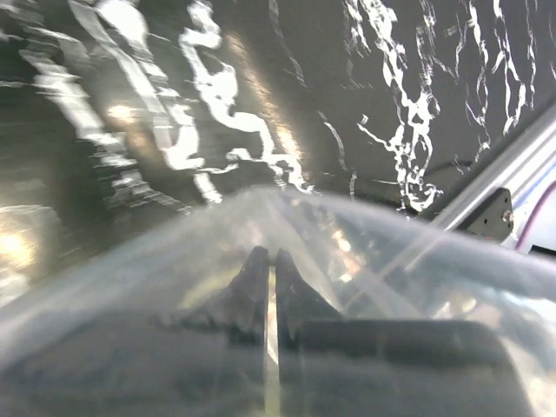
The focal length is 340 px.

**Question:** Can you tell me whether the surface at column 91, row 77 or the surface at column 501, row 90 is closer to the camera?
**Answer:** The surface at column 91, row 77.

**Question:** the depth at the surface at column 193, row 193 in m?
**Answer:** ~0.220 m.

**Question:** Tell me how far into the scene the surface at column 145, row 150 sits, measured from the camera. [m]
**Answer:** ~0.199 m.

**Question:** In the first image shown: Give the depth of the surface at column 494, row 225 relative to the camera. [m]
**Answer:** ~0.398 m.

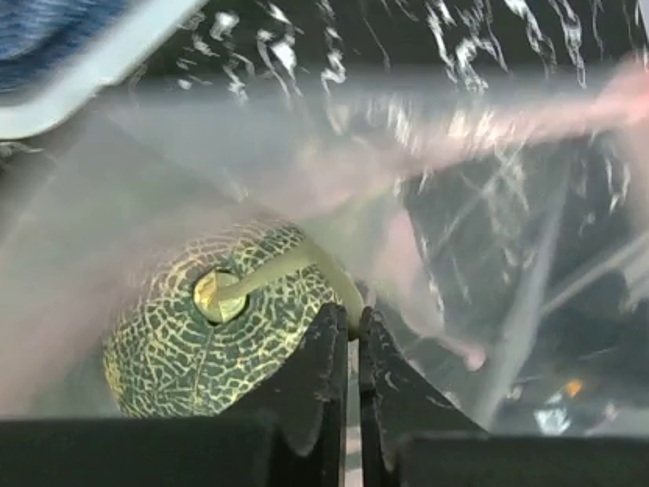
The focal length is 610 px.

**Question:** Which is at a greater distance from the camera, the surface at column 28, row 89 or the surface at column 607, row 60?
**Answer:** The surface at column 607, row 60.

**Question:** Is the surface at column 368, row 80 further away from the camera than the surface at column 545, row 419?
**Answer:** No.

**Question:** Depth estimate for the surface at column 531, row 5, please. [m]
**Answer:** ~0.564 m.

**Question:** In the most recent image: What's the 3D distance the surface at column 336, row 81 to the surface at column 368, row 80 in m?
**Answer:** ~0.030 m.

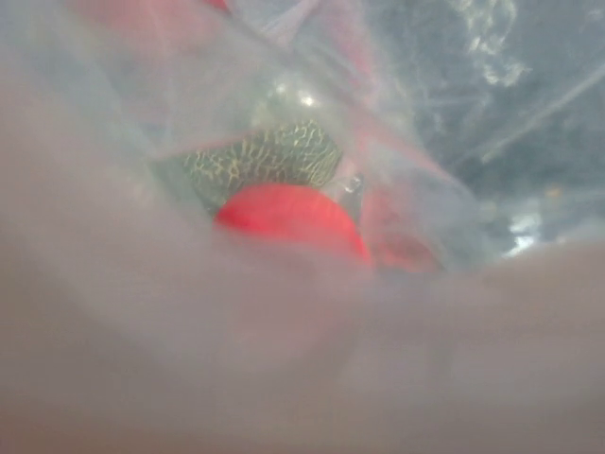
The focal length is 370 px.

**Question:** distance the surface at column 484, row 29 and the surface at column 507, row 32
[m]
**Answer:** ~0.024 m.

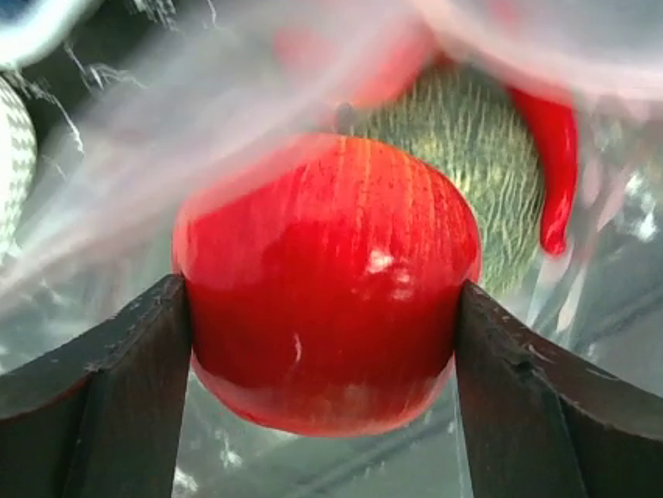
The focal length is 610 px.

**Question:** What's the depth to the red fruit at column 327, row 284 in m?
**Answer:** ~0.120 m.

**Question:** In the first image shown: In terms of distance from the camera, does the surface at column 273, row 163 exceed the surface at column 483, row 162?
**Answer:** No.

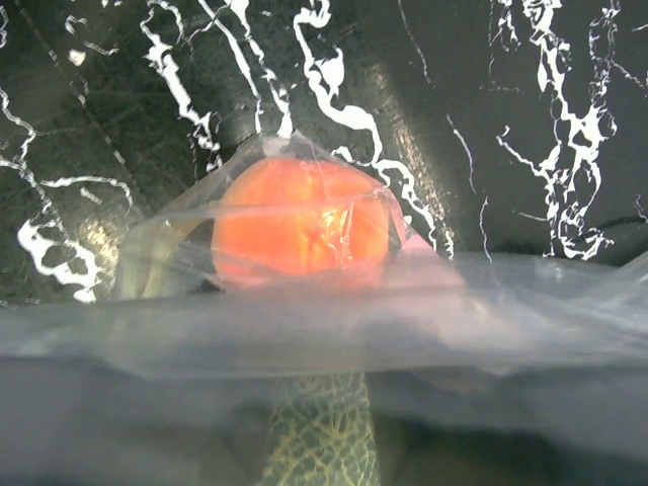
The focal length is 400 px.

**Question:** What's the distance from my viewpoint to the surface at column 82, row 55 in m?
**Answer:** ~0.184 m.

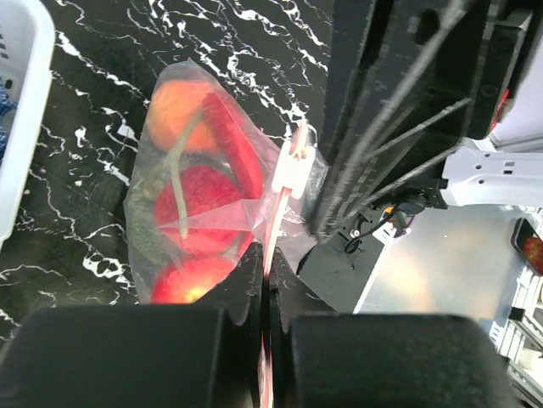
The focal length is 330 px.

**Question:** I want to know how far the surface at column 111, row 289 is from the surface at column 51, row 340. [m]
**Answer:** ~0.385 m.

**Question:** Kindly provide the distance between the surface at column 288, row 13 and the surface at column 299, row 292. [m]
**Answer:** ~0.521 m.

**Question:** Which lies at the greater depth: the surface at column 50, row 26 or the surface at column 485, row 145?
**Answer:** The surface at column 485, row 145.

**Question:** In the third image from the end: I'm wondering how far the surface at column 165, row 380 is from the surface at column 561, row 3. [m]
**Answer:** ~0.344 m.

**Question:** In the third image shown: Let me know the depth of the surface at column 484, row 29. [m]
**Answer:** ~0.309 m.

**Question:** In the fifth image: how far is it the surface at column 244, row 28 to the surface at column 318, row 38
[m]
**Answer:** ~0.039 m.

